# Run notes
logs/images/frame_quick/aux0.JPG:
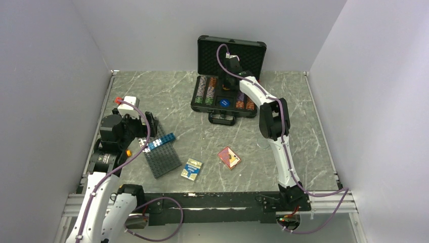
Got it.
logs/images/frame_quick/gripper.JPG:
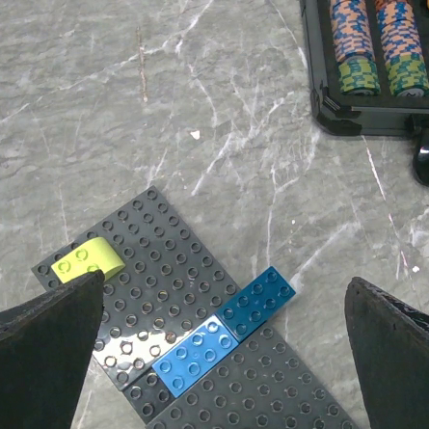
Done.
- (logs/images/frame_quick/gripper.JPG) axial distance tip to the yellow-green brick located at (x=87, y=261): 113 mm
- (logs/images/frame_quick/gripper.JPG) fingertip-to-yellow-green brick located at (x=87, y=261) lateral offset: left by 118 mm
